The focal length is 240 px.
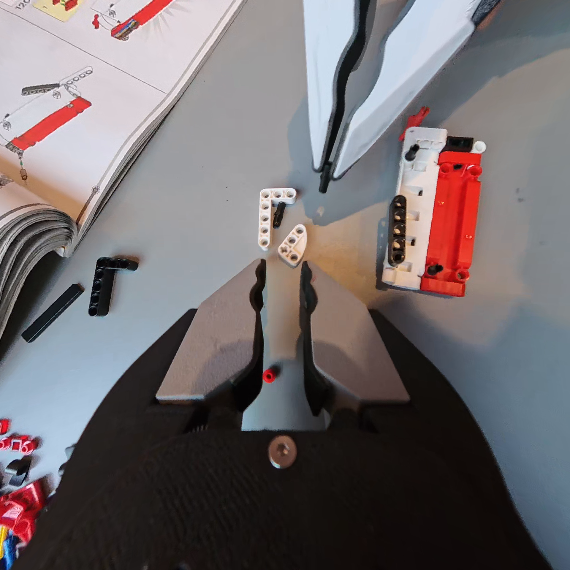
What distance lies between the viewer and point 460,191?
14.9 centimetres

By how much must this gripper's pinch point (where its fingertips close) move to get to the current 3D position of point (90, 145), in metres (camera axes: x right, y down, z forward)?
(-0.137, -0.084, 0.017)

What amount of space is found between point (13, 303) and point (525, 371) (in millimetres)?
312

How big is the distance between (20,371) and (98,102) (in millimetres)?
197

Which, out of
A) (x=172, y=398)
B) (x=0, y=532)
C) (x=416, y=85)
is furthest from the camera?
(x=0, y=532)

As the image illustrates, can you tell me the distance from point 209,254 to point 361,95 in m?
0.153

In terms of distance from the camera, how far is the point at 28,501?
145 millimetres

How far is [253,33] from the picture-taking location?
0.593 feet

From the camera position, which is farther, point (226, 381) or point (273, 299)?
point (273, 299)

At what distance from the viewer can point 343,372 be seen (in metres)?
0.071

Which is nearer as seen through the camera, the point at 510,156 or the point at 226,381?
the point at 226,381

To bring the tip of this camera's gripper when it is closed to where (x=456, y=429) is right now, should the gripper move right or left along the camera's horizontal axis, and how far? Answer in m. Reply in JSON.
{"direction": "right", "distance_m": 0.041}

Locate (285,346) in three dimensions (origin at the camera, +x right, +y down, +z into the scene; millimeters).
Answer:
(0, 39, 150)

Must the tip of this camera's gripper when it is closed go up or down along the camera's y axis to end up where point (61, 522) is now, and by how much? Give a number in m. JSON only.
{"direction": "down", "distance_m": 0.058}

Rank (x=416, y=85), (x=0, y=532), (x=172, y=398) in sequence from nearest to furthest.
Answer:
1. (x=172, y=398)
2. (x=416, y=85)
3. (x=0, y=532)

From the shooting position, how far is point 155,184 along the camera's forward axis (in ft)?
0.561

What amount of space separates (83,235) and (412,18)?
0.703ft

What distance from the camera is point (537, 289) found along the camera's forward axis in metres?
0.143

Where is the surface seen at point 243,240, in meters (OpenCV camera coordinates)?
(-0.028, -0.030, 0.161)

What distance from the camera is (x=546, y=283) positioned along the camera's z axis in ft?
0.468

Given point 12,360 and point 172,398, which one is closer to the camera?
point 172,398

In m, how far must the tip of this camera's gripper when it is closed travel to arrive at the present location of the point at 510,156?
0.160

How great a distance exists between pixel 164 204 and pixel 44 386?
144 mm

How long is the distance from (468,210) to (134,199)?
0.718 ft

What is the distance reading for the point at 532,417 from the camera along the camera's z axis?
0.134 meters

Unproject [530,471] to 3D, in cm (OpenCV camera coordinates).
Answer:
(13.5, 10.2, 13.1)

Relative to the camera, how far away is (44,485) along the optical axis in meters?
0.150
